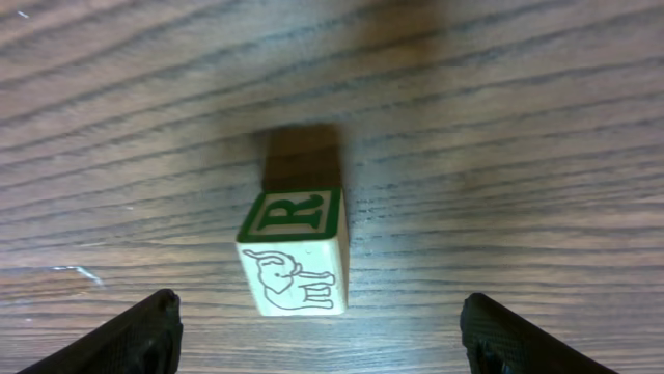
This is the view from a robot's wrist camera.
How far in front of the end effector tip, along its axis, is the cube (cm)?
Answer:
0.6
What is the two-direction offset between the gripper axis and the cube (cm)?
Answer:
1.0 to the left, 1.8 up
